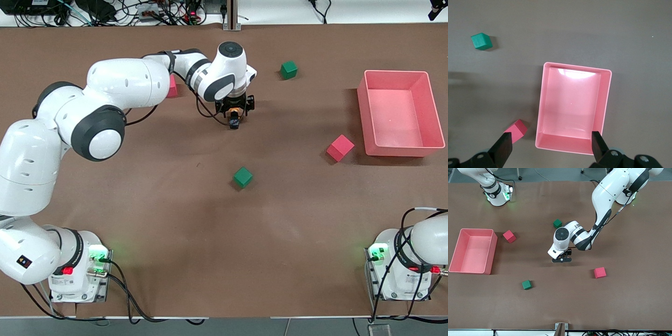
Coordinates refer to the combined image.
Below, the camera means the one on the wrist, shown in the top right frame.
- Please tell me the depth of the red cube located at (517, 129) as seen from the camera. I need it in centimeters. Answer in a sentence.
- The estimated depth of the red cube located at (517, 129) from the camera is 53.4 centimeters.
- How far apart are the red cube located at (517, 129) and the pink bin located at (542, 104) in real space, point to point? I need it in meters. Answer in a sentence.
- Taking depth into account, the red cube located at (517, 129) and the pink bin located at (542, 104) are 0.142 meters apart.
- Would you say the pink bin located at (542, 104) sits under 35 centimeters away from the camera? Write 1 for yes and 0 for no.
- 0
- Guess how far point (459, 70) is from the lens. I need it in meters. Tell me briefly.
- The depth of point (459, 70) is 0.579 meters.
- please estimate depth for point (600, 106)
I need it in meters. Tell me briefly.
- Point (600, 106) sits 0.524 meters from the camera.
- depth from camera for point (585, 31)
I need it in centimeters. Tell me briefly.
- Point (585, 31) appears at a camera distance of 55.1 centimeters.
